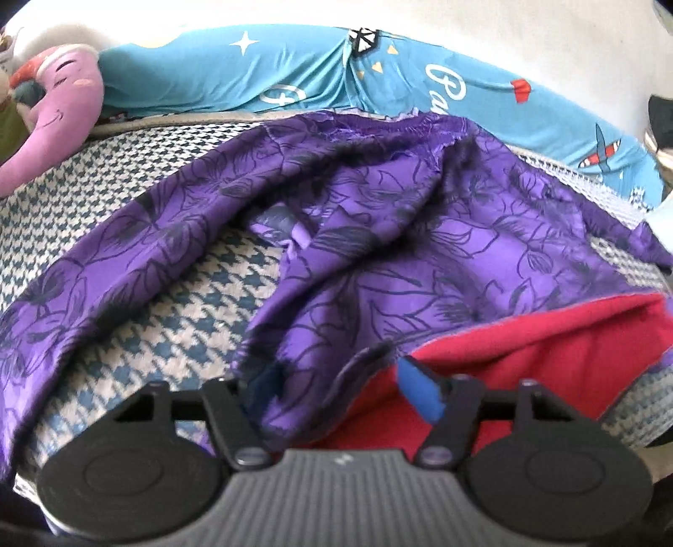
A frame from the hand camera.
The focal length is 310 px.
dist the surface at (563, 174) to the surface at (526, 286):
47.4 centimetres
the surface at (242, 115) → the surface at (541, 161) length:
58.6 centimetres
distance camera to the surface at (522, 103):
47.8 centimetres
the surface at (242, 115) vs the surface at (563, 174) closest:
the surface at (242, 115)
estimated depth of the surface at (541, 161):
52.4 centimetres
the surface at (526, 286) z-depth:
23.4 centimetres
